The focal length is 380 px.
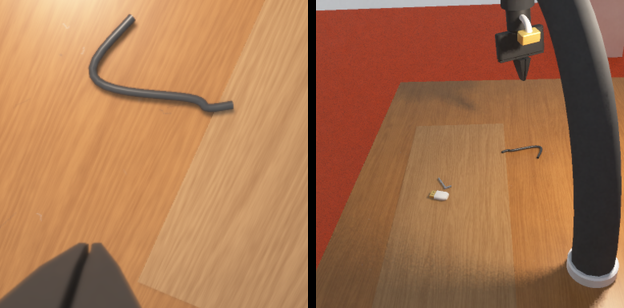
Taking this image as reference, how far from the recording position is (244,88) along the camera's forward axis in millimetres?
280

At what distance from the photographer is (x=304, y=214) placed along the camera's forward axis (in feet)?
0.962

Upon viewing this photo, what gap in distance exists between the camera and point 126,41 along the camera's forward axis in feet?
0.897

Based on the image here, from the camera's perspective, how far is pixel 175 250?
0.292 metres

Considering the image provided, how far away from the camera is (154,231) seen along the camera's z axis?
290 mm

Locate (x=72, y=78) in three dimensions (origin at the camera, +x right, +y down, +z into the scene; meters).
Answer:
(-0.059, -0.055, 0.274)

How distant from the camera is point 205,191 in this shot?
288mm

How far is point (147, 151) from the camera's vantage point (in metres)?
0.283

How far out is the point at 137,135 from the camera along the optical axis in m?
0.281

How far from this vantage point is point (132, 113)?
27.9 cm

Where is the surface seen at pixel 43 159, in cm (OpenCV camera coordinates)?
(-8.2, 0.4, 28.0)
